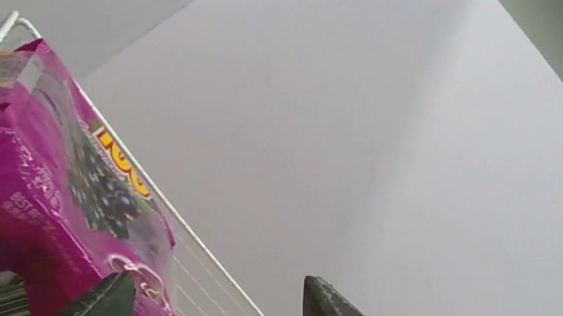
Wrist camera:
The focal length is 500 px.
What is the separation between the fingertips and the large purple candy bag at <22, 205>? 62 mm
